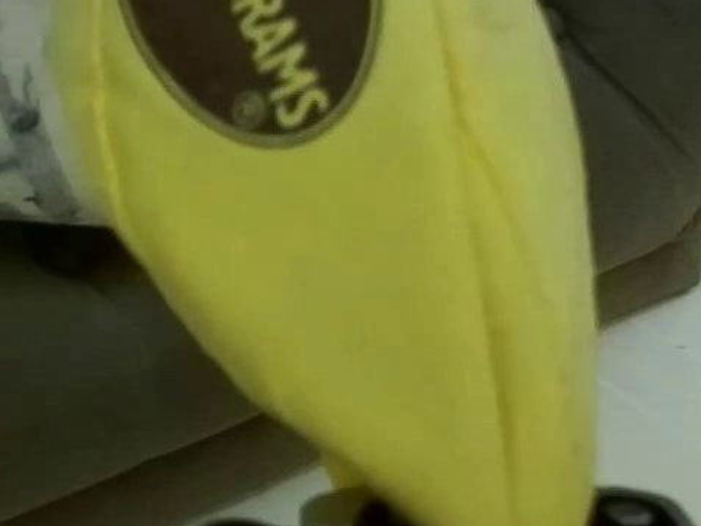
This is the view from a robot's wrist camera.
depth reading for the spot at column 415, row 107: 129 mm
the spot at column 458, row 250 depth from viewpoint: 128 mm
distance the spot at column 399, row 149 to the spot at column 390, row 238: 10 mm
